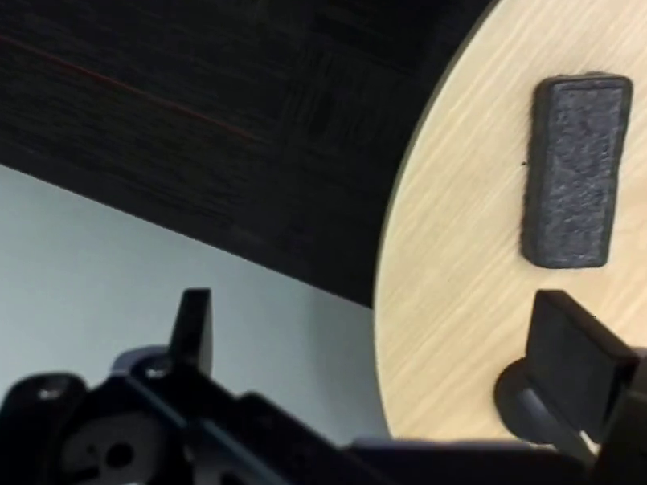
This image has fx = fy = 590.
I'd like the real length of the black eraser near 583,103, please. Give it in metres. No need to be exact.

Roughly 0.12 m

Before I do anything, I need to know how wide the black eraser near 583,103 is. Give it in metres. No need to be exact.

Roughly 0.05 m

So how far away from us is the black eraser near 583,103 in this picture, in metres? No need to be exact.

Roughly 0.36 m

